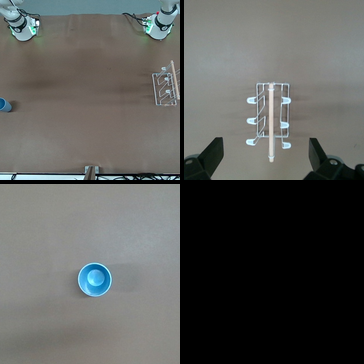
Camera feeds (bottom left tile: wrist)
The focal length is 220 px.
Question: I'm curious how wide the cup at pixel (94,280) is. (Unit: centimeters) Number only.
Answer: 9.0

